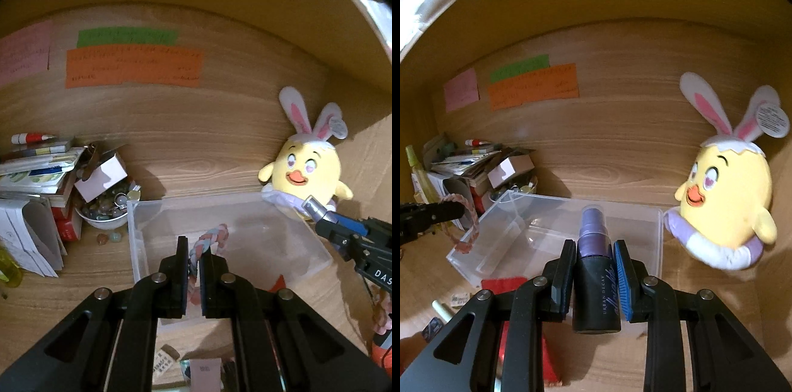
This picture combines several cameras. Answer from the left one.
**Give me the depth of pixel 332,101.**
30.8 cm.

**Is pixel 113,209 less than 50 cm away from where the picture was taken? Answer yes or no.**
Yes.

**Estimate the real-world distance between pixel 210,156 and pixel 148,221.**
17.9 cm.

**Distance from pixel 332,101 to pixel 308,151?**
17.8 cm.

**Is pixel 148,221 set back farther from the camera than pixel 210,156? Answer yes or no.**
No.

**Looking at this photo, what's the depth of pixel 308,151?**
30.0 cm.

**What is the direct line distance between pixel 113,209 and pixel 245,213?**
22.2 cm.

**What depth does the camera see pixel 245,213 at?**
32.7 cm.

